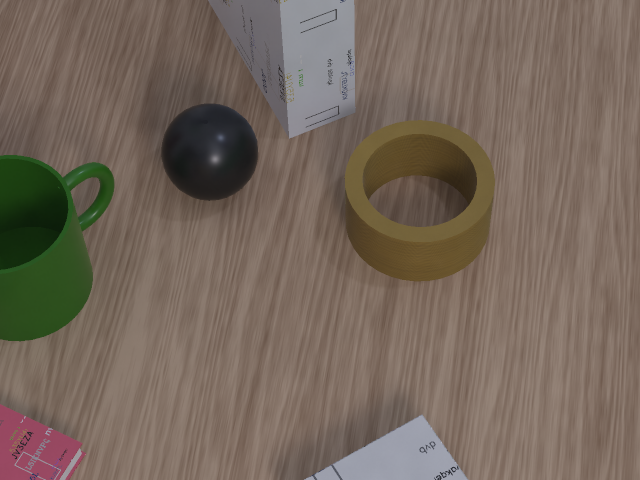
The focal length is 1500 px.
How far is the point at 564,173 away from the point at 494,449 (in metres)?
0.22

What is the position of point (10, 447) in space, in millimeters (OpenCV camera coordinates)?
(-192, 129, 929)

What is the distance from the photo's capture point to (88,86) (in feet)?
3.63

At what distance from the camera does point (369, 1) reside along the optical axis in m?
1.15

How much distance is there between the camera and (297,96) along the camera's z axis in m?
1.04

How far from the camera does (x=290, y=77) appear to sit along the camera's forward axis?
1.02 metres

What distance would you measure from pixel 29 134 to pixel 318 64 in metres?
0.22

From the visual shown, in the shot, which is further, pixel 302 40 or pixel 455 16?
pixel 455 16

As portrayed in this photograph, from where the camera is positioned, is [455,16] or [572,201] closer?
[572,201]

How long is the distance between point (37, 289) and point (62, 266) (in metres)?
0.02

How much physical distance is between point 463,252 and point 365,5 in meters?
0.25

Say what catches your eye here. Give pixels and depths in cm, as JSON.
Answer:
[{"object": "mug", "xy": [32, 230], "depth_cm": 103.2}]

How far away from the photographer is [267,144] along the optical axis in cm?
107.3

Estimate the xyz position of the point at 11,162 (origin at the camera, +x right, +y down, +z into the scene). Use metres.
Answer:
(-0.200, -0.050, 0.971)

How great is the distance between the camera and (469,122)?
1.08 m

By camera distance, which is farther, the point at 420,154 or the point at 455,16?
the point at 455,16

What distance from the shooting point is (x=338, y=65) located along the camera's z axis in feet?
3.39

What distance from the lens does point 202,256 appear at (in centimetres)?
102.2
